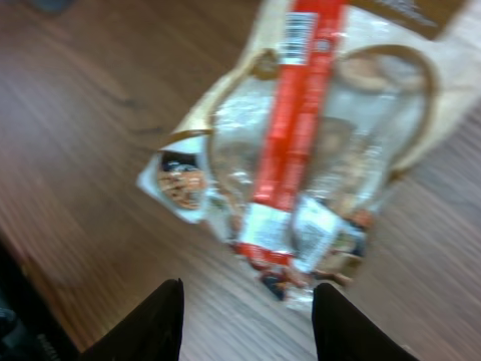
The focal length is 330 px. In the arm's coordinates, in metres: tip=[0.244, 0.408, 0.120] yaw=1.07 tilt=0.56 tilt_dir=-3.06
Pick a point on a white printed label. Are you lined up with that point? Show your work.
White printed label: at (317, 222)
Spot straight below the gripper: (307, 244)
Offset right in the image ~ 0.006 m
Offset up in the image ~ 0.014 m
Image right, in the arm's axes = (cos(yaw), sin(yaw)) = (cos(1.07), sin(1.07)) = (0.480, 0.877)
Image up, in the arm's axes = (-sin(yaw), cos(yaw)) = (-0.877, 0.480)
Move = offset right * image right + offset up * image up = 0.006 * (0.480, 0.877) + 0.014 * (-0.877, 0.480) = (-0.009, 0.012) m
Goal = tip + move = (0.244, 0.408) + (-0.009, 0.012) = (0.235, 0.420) m
Length of the move = sqrt((-0.009)**2 + 0.012**2) = 0.015 m
Lined up (within 0.02 m)? 0.015 < 0.02, so yes
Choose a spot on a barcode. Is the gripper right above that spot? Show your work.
Barcode: at (301, 20)
Spot straight below the gripper: (307, 244)
Offset right in the image ~ -0.002 m
Offset up in the image ~ 0.131 m
Image right, in the arm's axes = (cos(yaw), sin(yaw)) = (cos(1.07), sin(1.07)) = (0.480, 0.877)
Image up, in the arm's axes = (-sin(yaw), cos(yaw)) = (-0.877, 0.480)
Move = offset right * image right + offset up * image up = -0.002 * (0.480, 0.877) + 0.131 * (-0.877, 0.480) = (-0.116, 0.061) m
Goal = tip + move = (0.244, 0.408) + (-0.116, 0.061) = (0.128, 0.469) m
Length of the move = sqrt((-0.116)**2 + 0.061**2) = 0.131 m
Lined up (within 0.02 m)? 0.131 >= 0.02, so no
